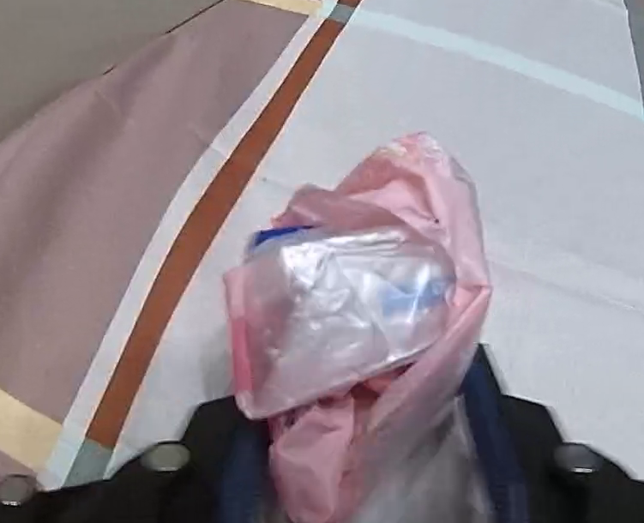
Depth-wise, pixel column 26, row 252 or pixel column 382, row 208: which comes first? pixel column 382, row 208
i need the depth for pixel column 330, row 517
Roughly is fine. approximately 9cm
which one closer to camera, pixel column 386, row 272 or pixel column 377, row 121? pixel column 386, row 272
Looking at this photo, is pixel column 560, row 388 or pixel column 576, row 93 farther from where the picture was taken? pixel column 576, row 93
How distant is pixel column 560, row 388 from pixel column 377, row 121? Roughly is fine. approximately 11cm
